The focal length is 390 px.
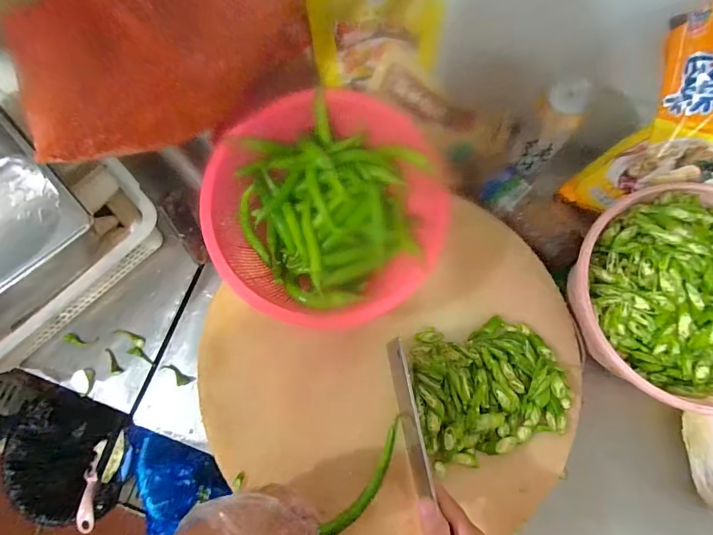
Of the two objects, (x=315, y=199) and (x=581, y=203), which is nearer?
(x=315, y=199)

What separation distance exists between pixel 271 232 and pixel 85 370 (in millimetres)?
329

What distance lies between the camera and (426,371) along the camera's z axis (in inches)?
18.34

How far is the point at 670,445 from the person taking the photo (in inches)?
19.11

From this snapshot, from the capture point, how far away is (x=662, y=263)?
44.3 centimetres

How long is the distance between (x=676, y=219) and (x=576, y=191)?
12.9cm

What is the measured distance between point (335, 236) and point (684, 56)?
15.85 inches

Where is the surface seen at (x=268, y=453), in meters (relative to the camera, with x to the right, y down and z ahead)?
(-0.104, 0.220, 0.463)

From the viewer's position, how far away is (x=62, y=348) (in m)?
0.56

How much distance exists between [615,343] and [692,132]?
0.826ft

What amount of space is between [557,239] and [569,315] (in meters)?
0.10

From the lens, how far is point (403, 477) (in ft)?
1.50

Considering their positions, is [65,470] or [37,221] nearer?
[37,221]

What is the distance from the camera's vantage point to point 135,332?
555 millimetres

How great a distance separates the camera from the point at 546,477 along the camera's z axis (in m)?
0.45

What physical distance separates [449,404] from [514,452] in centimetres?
9.6

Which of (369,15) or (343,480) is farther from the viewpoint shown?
(369,15)

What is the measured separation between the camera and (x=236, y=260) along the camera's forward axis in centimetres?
46.5

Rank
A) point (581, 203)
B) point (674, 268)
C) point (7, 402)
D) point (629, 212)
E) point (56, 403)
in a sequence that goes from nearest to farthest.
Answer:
point (674, 268) → point (629, 212) → point (581, 203) → point (56, 403) → point (7, 402)

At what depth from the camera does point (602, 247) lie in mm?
479

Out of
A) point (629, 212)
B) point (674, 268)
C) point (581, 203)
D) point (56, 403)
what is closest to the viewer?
point (674, 268)

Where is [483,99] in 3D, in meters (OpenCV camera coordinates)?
(0.182, -0.241, 0.563)

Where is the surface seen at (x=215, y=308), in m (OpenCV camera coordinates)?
(-0.180, 0.052, 0.502)
